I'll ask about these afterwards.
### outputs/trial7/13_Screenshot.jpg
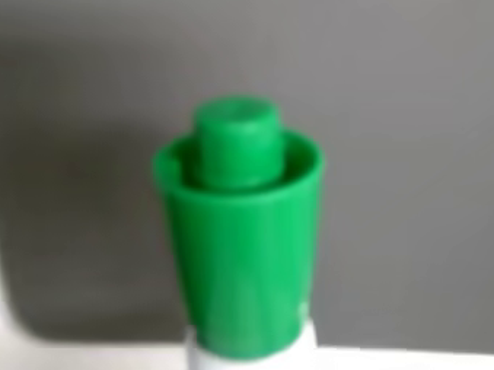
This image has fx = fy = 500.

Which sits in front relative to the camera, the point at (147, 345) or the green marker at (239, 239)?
The green marker at (239, 239).
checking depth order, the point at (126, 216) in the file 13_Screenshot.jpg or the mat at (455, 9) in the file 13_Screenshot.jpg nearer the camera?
The mat at (455, 9) in the file 13_Screenshot.jpg.
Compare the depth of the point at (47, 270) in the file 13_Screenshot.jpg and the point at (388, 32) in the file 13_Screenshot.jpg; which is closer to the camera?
The point at (388, 32) in the file 13_Screenshot.jpg.
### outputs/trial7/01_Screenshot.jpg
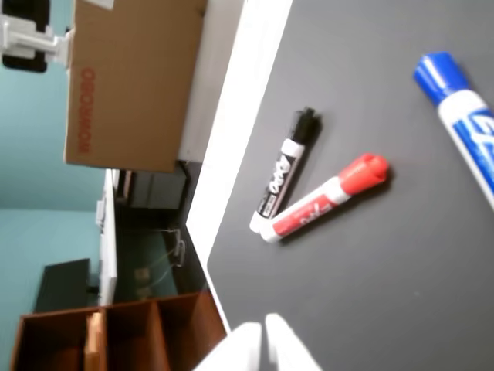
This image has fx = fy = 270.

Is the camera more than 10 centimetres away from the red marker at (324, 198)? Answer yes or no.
Yes.
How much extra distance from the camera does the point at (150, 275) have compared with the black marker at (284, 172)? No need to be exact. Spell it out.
Two hundred forty-one centimetres.
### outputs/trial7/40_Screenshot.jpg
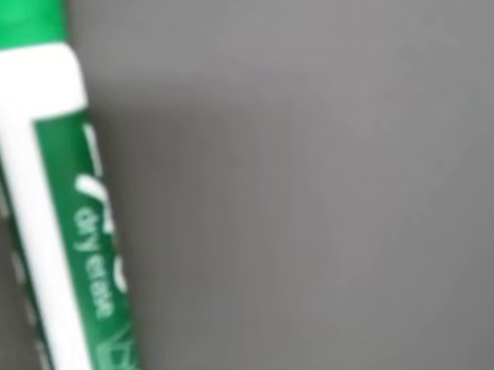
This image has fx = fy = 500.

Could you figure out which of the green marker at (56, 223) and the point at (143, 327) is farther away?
The point at (143, 327).
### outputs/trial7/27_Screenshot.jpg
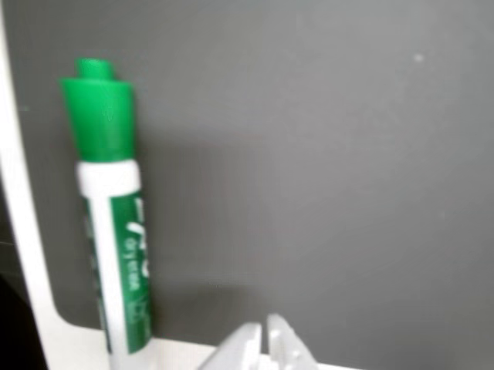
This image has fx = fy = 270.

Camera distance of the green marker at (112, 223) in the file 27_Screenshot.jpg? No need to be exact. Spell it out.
Eight centimetres.
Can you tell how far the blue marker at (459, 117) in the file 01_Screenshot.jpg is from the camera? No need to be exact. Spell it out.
Twelve centimetres.
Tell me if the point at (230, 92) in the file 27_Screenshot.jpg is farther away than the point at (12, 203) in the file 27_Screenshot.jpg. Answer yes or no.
No.
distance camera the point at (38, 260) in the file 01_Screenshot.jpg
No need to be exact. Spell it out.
Two hundred forty-seven centimetres.
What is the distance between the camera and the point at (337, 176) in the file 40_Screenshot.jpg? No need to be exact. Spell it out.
Eight centimetres.
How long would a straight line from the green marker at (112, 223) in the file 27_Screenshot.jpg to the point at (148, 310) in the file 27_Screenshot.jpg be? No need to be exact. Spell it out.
Four centimetres.
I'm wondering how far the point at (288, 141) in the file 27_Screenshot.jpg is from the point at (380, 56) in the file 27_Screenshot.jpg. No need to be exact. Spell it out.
Three centimetres.
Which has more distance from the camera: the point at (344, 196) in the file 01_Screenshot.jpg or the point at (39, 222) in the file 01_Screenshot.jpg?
The point at (39, 222) in the file 01_Screenshot.jpg.
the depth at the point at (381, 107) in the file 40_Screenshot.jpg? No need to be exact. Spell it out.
Eight centimetres.
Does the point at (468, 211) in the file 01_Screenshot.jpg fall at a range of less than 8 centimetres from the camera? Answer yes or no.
No.
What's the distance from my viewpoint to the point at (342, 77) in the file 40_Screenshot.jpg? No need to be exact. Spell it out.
Eight centimetres.
